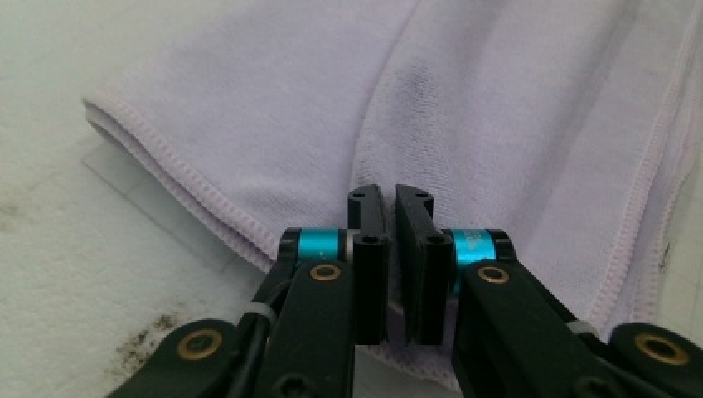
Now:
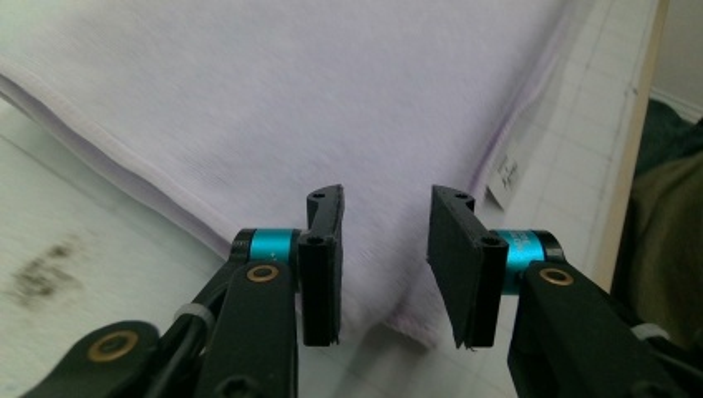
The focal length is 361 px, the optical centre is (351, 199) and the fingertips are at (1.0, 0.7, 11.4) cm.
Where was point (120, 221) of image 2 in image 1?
[229, 286]
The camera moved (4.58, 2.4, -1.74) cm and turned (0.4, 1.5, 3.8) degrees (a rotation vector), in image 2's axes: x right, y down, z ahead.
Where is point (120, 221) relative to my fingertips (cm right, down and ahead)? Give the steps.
In image 1: (229, 286)
Lens distortion: small
With the camera's turn undone = (229, 286) rotated by (-0.4, -1.5, -3.8) degrees = (224, 298)
Shift in x = 224 − 120 = 104 px
Pixels from centre = 224 − 351 = -127 px
Depth = (focal length × move right − pixels from centre × move ahead) ÷ shift = (361 × 4.58 − (-127) × (-1.74)) ÷ 104 = (1653.38 − 220.98) ÷ 104 = 1432.4 ÷ 104 = 13.8 cm
Right of the camera = (x − centre x) × depth ÷ focal length = (120 − 351) × 13.8 ÷ 361 = -8.8 cm
Down from the camera = (y − centre y) × depth ÷ focal length = (221 − 199) × 13.8 ÷ 361 = 0.8 cm
From the fingertips = (right, down, depth) − fingertips = (-8.8, 0.8, 13.8) − (1.0, 0.7, 11.4) = (-9.8, 0.1, 2.4) cm
Between the fingers? no
